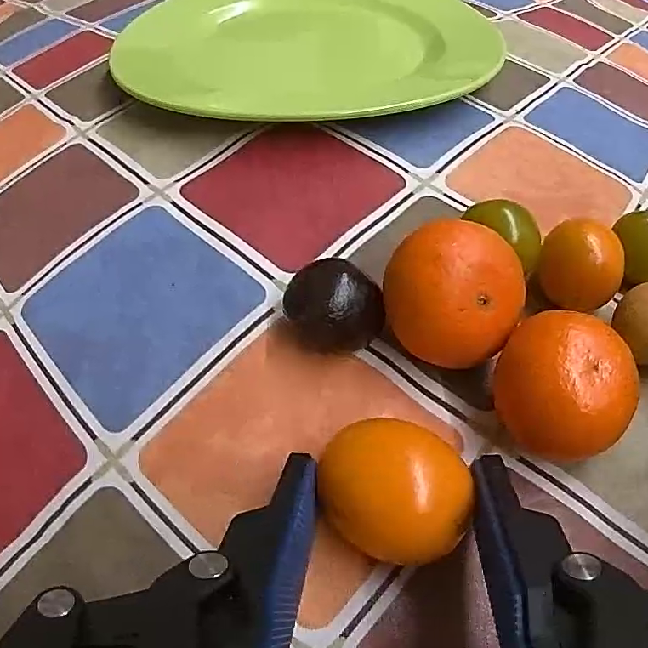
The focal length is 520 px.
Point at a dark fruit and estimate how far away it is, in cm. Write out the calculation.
Location: (336, 309)
Edges: (298, 271), (369, 342)
Apparent size = sqrt((369 - 298)**2 + (342 - 271)**2) = 100 px
Real size ~ 2.8 cm
Distance from the camera = focal length * real size / apparent size = 520 * 2.8 / 100 = 14.6 cm
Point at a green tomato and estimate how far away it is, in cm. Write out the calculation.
Location: (510, 220)
Edges: (481, 202), (539, 254)
Apparent size = sqrt((539 - 481)**2 + (254 - 202)**2) = 78 px
Real size ~ 2.5 cm
Distance from the camera = focal length * real size / apparent size = 520 * 2.5 / 78 = 16.7 cm
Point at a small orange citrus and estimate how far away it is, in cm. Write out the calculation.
Location: (397, 489)
Edges: (325, 449), (465, 531)
Apparent size = sqrt((465 - 325)**2 + (531 - 449)**2) = 162 px
Real size ~ 3.6 cm
Distance from the camera = focal length * real size / apparent size = 520 * 3.6 / 162 = 11.6 cm
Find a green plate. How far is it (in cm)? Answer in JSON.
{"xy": [293, 44], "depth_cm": 25.9}
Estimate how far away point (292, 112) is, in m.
0.19
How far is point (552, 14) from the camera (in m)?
0.36
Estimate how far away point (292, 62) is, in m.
0.25
